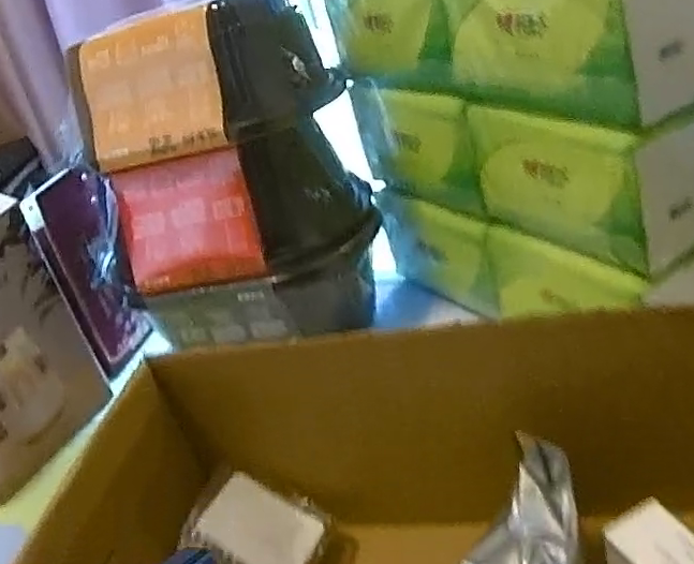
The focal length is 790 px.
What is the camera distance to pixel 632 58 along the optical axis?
34.1 centimetres

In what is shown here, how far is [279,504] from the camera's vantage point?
0.407 metres

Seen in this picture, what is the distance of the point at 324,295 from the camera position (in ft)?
1.782

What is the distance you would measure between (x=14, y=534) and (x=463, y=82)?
16.69 inches

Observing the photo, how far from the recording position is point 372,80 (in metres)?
0.534

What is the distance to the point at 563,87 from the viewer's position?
0.384 m

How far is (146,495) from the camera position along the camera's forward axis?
1.229ft

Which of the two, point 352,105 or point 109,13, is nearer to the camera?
point 352,105

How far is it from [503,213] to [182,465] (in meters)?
0.239

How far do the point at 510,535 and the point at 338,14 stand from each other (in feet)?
1.204

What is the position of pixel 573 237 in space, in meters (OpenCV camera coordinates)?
(0.125, -0.026, 0.433)

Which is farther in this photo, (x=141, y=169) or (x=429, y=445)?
(x=141, y=169)

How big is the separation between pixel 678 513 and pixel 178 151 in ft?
1.190

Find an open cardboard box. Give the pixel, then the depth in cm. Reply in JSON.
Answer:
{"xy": [503, 345], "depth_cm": 33.4}

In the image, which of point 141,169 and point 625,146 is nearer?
point 625,146

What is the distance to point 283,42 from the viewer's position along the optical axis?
1.611 feet

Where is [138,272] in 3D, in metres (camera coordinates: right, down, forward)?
(-0.146, -0.008, 0.551)

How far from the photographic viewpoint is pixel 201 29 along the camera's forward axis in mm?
473
